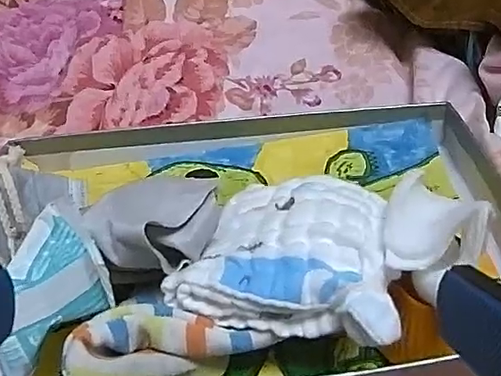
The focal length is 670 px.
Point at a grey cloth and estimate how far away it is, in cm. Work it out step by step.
Pixel: (151, 225)
Endpoints: (101, 253), (216, 192)
Apparent span = √((216 - 101)² + (253 - 192)²) = 130 px
Actual span ≈ 6.8 cm
Depth = focal length × actual span / apparent span = 670 × 6.8 / 130 = 35.0 cm
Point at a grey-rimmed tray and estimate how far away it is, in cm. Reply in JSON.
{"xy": [473, 173], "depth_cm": 43.8}
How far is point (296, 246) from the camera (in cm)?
31.2
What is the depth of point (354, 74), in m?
0.586
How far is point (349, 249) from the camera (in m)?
0.305
